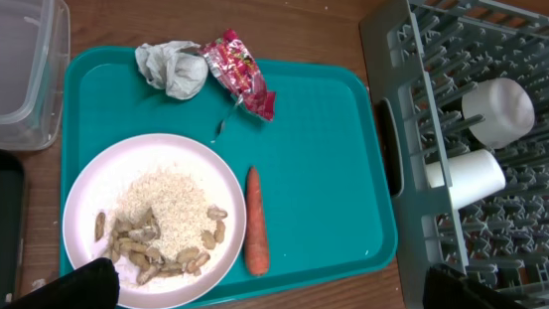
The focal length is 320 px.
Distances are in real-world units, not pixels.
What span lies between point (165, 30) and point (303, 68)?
199 mm

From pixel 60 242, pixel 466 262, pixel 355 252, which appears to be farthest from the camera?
pixel 355 252

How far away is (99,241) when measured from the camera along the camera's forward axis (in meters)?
0.32

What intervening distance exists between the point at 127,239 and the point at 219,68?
23.1cm

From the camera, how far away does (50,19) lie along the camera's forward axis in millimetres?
278

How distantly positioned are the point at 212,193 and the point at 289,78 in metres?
0.21

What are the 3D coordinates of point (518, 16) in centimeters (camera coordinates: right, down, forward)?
(45.3, -25.6, 60.1)

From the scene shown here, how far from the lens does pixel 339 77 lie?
51.4cm

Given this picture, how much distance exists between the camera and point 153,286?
334mm

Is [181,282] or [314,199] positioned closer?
[181,282]

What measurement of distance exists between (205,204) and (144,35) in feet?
0.77

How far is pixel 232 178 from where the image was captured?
383 mm

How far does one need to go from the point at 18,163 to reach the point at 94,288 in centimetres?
31.6

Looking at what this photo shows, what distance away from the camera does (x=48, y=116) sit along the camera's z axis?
0.33 m

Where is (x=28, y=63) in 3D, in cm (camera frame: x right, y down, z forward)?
(-27.3, -10.1, 35.4)

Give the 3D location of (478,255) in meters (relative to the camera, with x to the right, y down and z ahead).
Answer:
(0.315, 0.157, 0.494)

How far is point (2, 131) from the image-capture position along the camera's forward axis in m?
0.26

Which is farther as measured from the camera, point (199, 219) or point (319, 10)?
point (319, 10)

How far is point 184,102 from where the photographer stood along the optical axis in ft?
1.34

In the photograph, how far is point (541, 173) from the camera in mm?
586

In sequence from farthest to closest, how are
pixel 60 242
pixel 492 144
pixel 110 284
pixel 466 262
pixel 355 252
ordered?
pixel 492 144 → pixel 355 252 → pixel 466 262 → pixel 60 242 → pixel 110 284

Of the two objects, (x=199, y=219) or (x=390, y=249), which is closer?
(x=199, y=219)

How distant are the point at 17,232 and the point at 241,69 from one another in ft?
1.00
